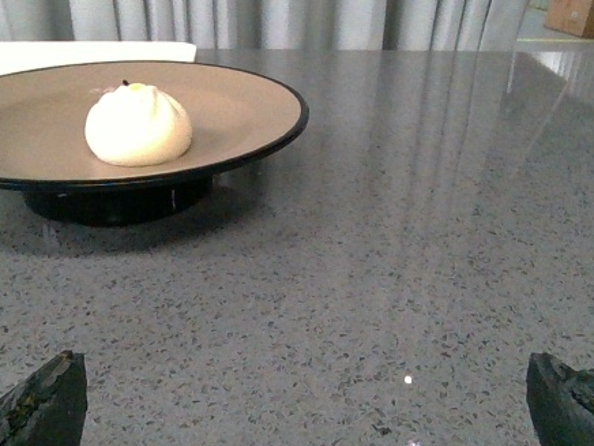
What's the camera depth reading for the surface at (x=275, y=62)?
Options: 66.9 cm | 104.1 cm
66.9 cm
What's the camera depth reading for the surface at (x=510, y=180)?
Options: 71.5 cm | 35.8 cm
35.8 cm
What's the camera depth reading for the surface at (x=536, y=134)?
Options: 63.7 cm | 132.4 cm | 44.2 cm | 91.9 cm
44.2 cm
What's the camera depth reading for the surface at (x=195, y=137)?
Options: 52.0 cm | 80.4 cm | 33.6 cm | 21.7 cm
33.6 cm
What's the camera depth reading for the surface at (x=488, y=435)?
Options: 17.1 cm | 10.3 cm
17.1 cm
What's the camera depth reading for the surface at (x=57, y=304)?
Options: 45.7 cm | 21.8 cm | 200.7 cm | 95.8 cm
21.8 cm
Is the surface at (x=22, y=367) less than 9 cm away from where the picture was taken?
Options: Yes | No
No
